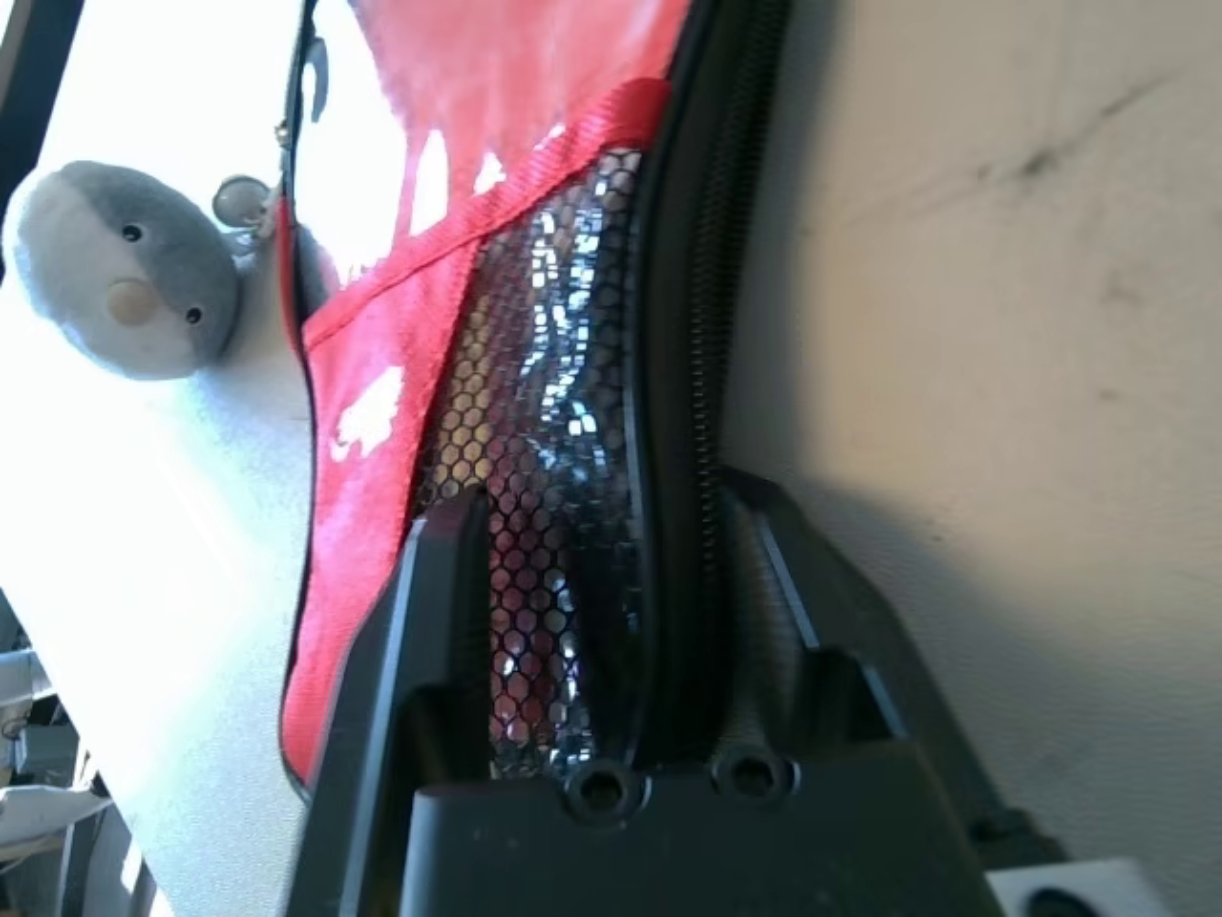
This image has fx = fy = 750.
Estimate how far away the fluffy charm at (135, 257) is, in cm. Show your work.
True span ≈ 5.9 cm
Edge pixels: (80, 350), (175, 191)
Span in the image = sqrt((175 - 80)^2 + (350 - 191)^2) = 185 px
Depth = focal length * true span / span in the image = 750 * 5.9 / 185 = 23.9 cm
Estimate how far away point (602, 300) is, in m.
0.124
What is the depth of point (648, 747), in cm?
11.2
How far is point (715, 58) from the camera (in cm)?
12.6
